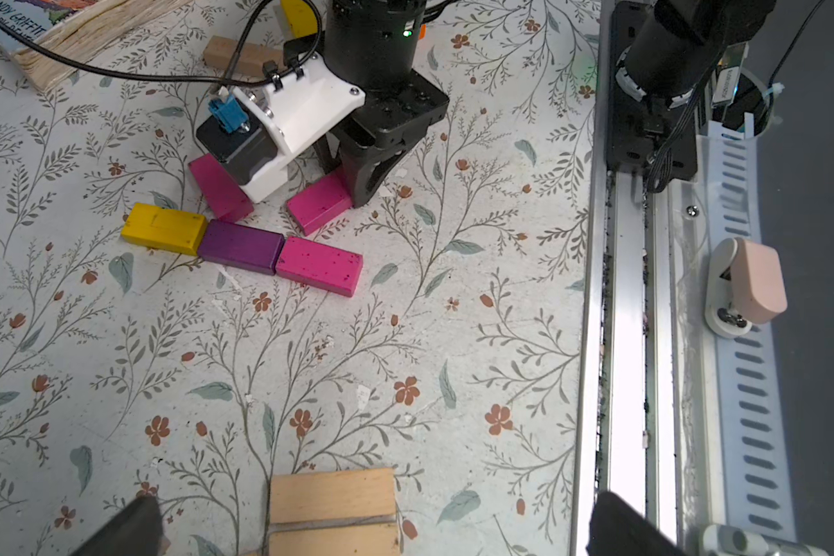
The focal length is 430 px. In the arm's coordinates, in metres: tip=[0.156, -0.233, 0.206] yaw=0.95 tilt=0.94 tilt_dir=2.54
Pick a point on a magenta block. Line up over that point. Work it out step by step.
Magenta block: at (314, 264)
Spot straight below the gripper: (382, 506)
Error right in the picture ≈ -0.048 m
Error up in the picture ≈ 0.149 m
Picture right, in the arm's axes = (cos(yaw), sin(yaw)) = (cos(0.95), sin(0.95)) = (0.582, 0.813)
Picture up, in the arm's axes = (-sin(yaw), cos(yaw)) = (-0.813, 0.582)
Move = error right × picture right + error up × picture up = -0.048 × (0.582, 0.813) + 0.149 × (-0.813, 0.582) = (-0.149, 0.048) m
Target = tip + move = (0.156, -0.233) + (-0.149, 0.048) = (0.007, -0.185) m
Distance to move = √((-0.149)² + 0.048²) = 0.157 m
Lined up already (within 0.02 m)? 0.157 ≥ 0.02, so no
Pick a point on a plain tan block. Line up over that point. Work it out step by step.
Plain tan block: at (356, 492)
Spot straight below the gripper: (382, 506)
Error right in the picture ≈ -0.015 m
Error up in the picture ≈ 0.008 m
Picture right, in the arm's axes = (cos(yaw), sin(yaw)) = (cos(0.95), sin(0.95)) = (0.582, 0.813)
Picture up, in the arm's axes = (-sin(yaw), cos(yaw)) = (-0.813, 0.582)
Move = error right × picture right + error up × picture up = -0.015 × (0.582, 0.813) + 0.008 × (-0.813, 0.582) = (-0.015, -0.008) m
Target = tip + move = (0.156, -0.233) + (-0.015, -0.008) = (0.141, -0.241) m
Distance to move = √((-0.015)² + (-0.008)²) = 0.017 m
Lined up already (within 0.02 m)? 0.017 < 0.02, so yes
